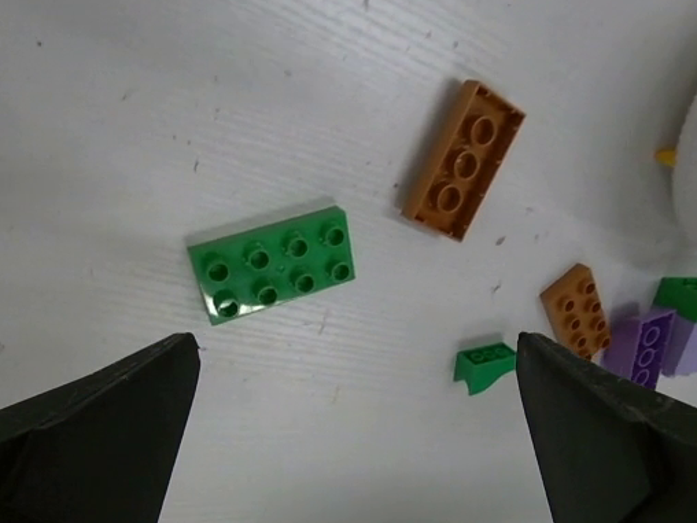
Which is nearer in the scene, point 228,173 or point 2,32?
point 2,32

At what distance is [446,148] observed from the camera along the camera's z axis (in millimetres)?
225

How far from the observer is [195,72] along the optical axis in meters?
0.188

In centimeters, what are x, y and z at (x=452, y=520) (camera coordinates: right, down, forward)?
(6.8, 17.0, 34.0)

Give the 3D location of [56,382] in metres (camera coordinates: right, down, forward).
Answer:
(-0.110, 0.046, 0.205)

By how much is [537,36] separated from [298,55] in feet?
0.368

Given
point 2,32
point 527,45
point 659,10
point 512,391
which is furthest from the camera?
point 512,391

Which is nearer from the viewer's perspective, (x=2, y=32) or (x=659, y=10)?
(x=2, y=32)

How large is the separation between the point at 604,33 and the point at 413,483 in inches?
10.27

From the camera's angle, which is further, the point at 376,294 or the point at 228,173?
the point at 376,294

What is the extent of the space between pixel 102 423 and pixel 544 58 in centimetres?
23.2

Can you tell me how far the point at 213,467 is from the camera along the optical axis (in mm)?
248

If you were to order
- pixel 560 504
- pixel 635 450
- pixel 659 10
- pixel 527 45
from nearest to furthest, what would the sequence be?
pixel 635 450
pixel 560 504
pixel 527 45
pixel 659 10

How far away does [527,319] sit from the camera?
0.301 m

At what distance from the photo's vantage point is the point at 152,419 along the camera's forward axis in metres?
0.122

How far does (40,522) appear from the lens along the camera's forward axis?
0.082 m

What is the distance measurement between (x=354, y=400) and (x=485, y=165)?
130 mm

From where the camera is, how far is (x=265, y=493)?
26.7 cm

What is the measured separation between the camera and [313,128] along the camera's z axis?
8.35 inches

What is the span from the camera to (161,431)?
4.98 inches

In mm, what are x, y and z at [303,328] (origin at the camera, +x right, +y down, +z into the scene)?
(-20, 30, 242)

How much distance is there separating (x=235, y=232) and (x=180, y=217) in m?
0.022
